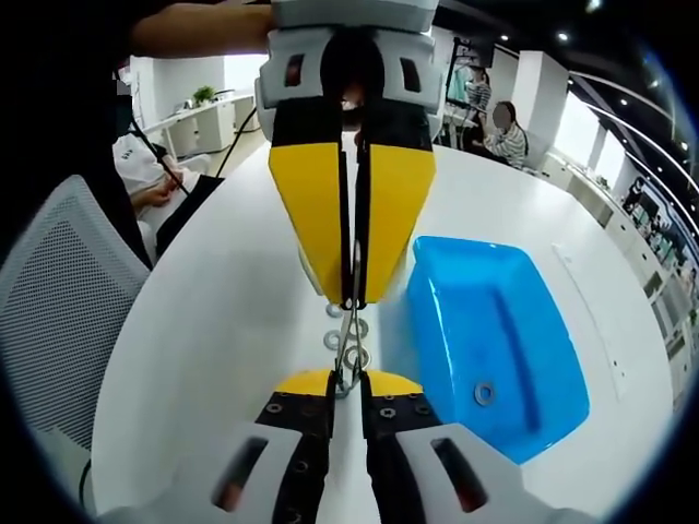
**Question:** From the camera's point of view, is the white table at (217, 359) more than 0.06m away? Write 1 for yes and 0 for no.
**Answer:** 1

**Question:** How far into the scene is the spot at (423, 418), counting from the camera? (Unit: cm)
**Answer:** 6.3cm

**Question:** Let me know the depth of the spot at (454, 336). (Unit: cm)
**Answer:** 16.7cm

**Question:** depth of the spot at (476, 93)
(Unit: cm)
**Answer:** 125.9cm

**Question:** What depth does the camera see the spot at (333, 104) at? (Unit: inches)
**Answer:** 2.5in

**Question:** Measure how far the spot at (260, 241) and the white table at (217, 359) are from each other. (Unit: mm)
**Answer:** 132mm

